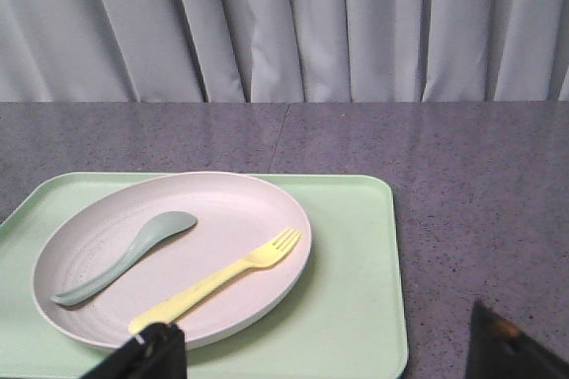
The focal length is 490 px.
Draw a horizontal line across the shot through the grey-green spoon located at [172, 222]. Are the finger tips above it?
no
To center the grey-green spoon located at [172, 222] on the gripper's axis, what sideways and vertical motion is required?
left by 0.138 m and down by 0.092 m
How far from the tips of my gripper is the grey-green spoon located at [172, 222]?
around 0.370 m
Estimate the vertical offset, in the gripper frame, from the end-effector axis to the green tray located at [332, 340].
down by 0.138 m
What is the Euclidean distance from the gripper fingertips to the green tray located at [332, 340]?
around 0.249 m
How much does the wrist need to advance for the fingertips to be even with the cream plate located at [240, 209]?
around 0.364 m
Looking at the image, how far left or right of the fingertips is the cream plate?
left by 0.079 m
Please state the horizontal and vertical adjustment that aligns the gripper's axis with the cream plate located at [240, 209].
left by 0.079 m and down by 0.091 m
